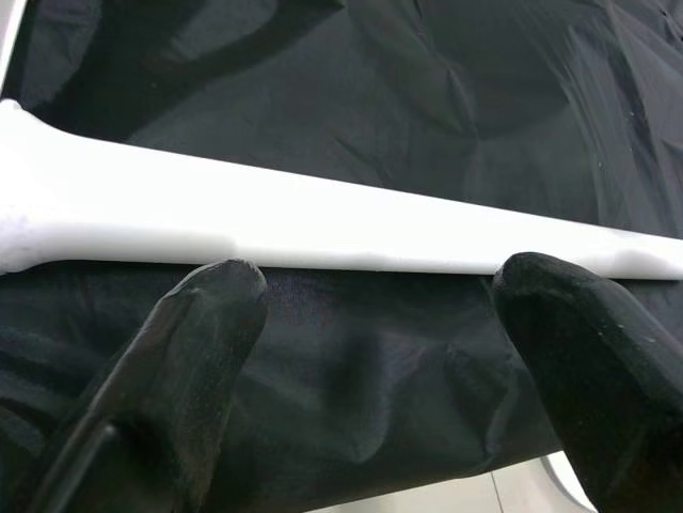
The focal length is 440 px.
Operator: Please report the distance between the lens and the point at (558, 421). Answer in millimetres. Leave out the unit.
Robot: 77
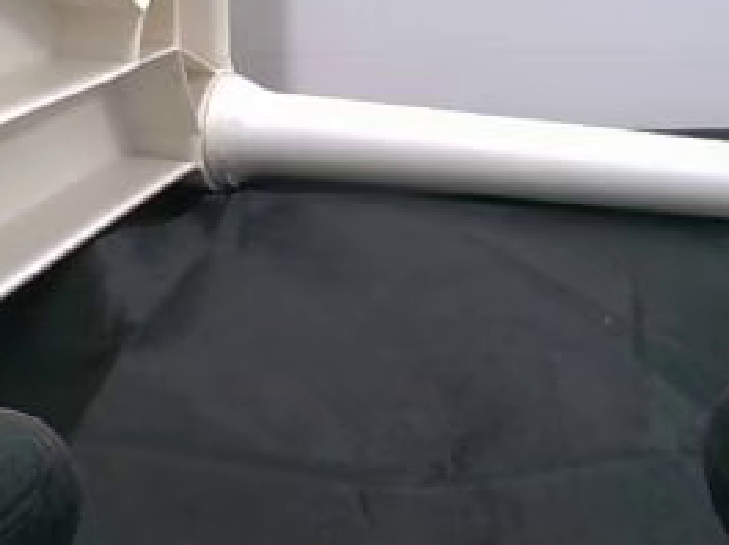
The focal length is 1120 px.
Operator: Please report the distance between the lens and the point at (548, 483). Answer in millimetres. Leave out the unit.
Robot: 274
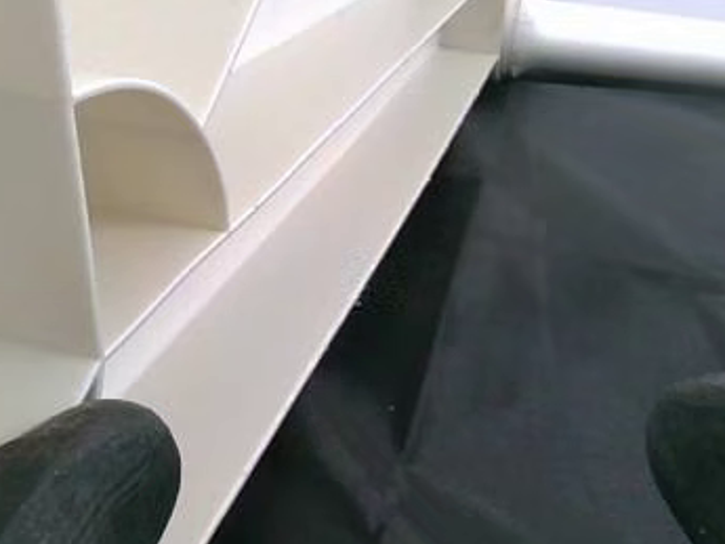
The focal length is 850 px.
Operator: Please report the distance between the lens and the point at (606, 49). Answer in millimetres. Leave out the unit.
Robot: 520
